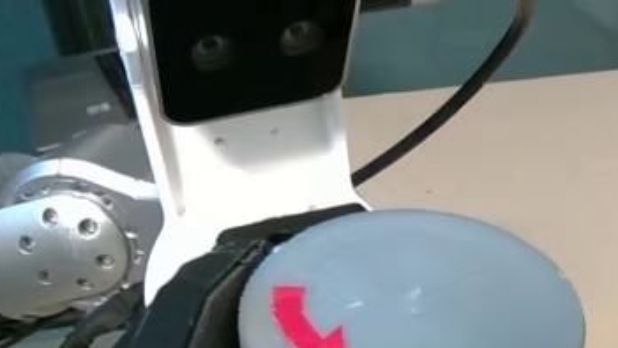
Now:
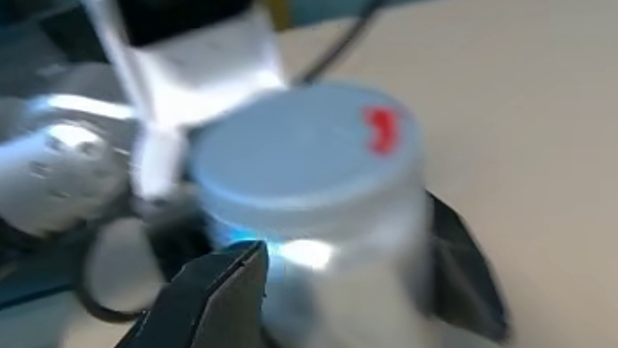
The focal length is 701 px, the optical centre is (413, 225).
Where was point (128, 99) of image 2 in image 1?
[151, 176]
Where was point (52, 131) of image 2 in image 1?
[51, 202]
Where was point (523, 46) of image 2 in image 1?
[589, 146]
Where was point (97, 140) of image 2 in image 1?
[105, 219]
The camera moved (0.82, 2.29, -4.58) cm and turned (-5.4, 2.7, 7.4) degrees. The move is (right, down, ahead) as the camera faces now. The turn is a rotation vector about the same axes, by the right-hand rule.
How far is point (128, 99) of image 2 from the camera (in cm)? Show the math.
In image 1: (151, 176)
Lens distortion: small
Without the rotation = (151, 176) rotated by (5.4, -2.7, -7.4) degrees = (102, 145)
Shift in y = 145 - 99 = 46 px
Pixels from centre = 145 - 225 = -80 px
Depth = (focal length * move down - pixels from centre * move ahead) / shift = (701 * 2.29 - (-80) * (-4.58)) / 46 = (1605.29 - 366.4) / 46 = 1238.89 / 46 = 26.9 cm
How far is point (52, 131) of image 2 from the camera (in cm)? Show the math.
In image 1: (51, 202)
Lens distortion: small
Without the rotation = (51, 202) rotated by (5.4, -2.7, -7.4) degrees = (2, 185)
Shift in y = 185 - 131 = 54 px
Pixels from centre = 185 - 225 = -40 px
Depth = (focal length * move down - pixels from centre * move ahead) / shift = (701 * 2.29 - (-40) * (-4.58)) / 54 = (1605.29 - 183.2) / 54 = 1422.09 / 54 = 26.3 cm
